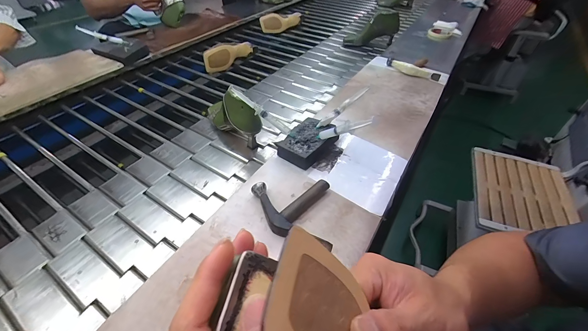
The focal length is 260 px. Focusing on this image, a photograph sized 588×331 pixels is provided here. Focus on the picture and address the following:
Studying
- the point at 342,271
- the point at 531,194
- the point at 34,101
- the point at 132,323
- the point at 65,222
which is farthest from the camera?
the point at 531,194

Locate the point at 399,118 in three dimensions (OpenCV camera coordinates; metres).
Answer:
(0.269, -0.119, 0.673)

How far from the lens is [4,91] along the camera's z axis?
764mm

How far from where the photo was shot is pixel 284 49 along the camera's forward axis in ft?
3.704

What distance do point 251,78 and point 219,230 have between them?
672 millimetres

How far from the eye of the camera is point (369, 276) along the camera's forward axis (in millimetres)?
203

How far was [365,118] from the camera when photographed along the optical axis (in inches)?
26.80

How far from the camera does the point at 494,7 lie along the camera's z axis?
1.573m

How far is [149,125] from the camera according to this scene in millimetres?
1059

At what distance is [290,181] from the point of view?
1.706 ft

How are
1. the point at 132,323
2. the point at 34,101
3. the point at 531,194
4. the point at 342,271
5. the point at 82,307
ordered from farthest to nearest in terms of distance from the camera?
the point at 531,194 > the point at 34,101 > the point at 82,307 > the point at 132,323 > the point at 342,271

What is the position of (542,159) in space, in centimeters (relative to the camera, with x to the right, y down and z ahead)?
(153.7, -3.9, 163.4)

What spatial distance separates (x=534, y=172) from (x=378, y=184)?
2.584 ft

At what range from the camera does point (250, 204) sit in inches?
18.71

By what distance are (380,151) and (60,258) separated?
0.636m

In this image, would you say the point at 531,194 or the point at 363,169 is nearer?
the point at 363,169

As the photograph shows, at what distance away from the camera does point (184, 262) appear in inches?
15.55

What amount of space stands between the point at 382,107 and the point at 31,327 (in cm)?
79.2

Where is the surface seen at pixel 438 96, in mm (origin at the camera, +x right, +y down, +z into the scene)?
(410, -197, 753)

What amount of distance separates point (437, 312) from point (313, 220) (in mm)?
275

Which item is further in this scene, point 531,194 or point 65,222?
point 531,194

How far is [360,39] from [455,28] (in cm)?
43.1

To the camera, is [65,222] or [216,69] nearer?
[65,222]
